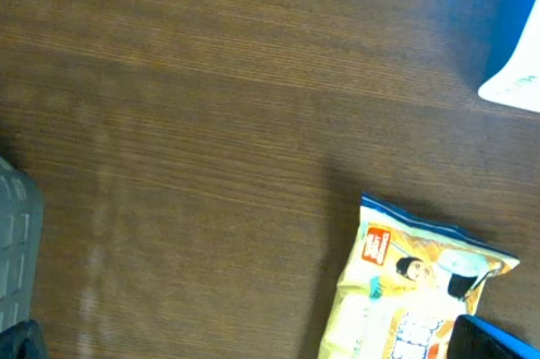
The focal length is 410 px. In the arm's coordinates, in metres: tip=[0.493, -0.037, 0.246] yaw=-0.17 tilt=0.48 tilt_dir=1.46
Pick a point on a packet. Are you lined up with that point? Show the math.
Packet: at (419, 268)
Going straight down, the gripper lands at: (258, 242)
Offset right in the picture ≈ 0.122 m
Offset up in the picture ≈ -0.016 m
Picture right, in the arm's axes = (cos(yaw), sin(yaw)) = (cos(-0.17), sin(-0.17)) = (0.986, -0.169)
Picture up, in the arm's axes = (-sin(yaw), cos(yaw)) = (0.169, 0.986)
Move = offset right · picture right + offset up · picture up = 0.122 · (0.986, -0.169) + (-0.016) · (0.169, 0.986) = (0.118, -0.036) m
Target = tip + move = (0.493, -0.037) + (0.118, -0.036) = (0.611, -0.073) m
Length of the move = √(0.118² + (-0.036)²) = 0.123 m
Lined up (within 0.02 m)? 0.123 ≥ 0.02, so no
